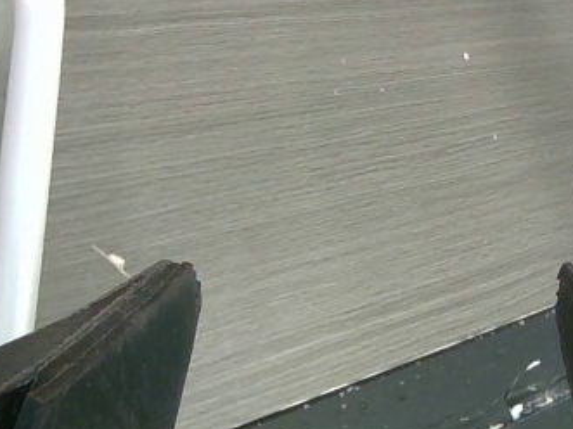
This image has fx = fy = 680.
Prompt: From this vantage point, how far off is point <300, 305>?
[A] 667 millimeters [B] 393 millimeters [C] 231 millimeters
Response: B

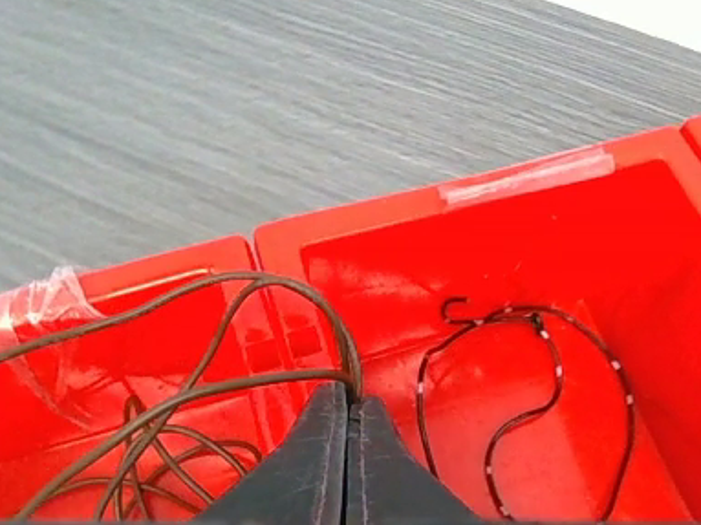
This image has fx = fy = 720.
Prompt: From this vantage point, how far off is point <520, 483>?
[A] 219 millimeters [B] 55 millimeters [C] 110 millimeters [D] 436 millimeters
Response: A

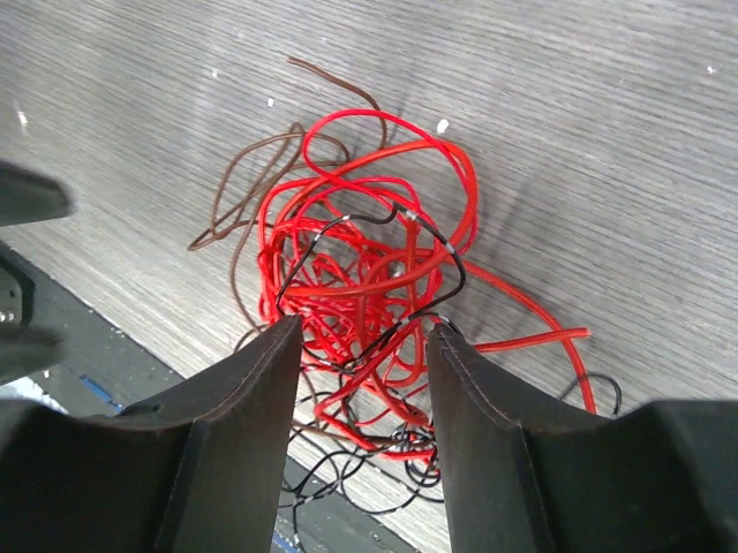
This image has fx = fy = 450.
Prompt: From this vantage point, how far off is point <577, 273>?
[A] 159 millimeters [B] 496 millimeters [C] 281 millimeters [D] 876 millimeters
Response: A

